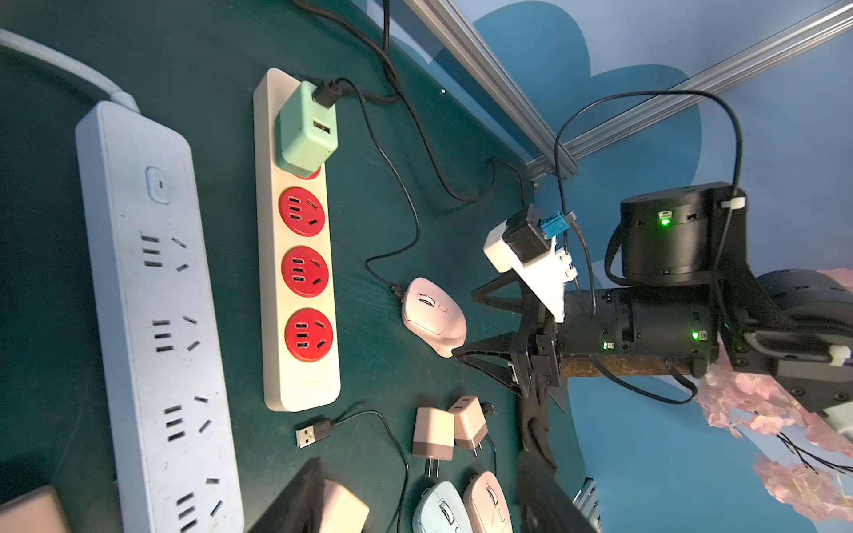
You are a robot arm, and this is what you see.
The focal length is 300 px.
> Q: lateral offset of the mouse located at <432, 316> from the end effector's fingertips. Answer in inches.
right: 0.5
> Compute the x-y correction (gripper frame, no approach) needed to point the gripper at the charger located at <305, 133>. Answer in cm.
left: 7.4, up: 8.6
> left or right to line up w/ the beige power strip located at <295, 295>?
left
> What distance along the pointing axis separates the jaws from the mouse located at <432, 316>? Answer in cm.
21.6
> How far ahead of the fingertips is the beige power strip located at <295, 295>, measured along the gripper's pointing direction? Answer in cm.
12.2
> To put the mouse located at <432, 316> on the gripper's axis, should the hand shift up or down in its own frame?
down
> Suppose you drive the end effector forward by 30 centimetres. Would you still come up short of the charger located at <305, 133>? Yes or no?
No
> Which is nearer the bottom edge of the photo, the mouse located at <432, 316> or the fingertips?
The fingertips
